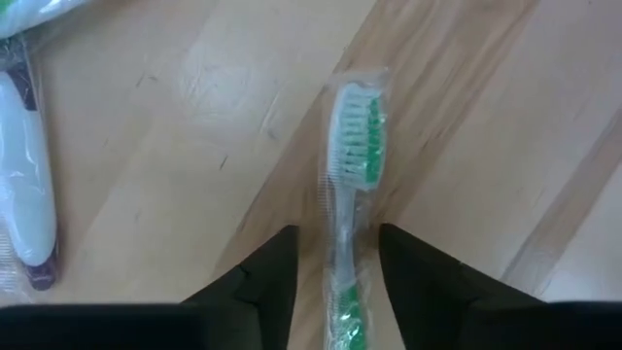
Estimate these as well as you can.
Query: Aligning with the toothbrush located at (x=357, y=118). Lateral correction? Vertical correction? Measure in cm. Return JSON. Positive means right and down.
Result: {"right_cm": 0.2, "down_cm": -4.1}
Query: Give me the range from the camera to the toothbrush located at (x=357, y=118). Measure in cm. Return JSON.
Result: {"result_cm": 9.0}
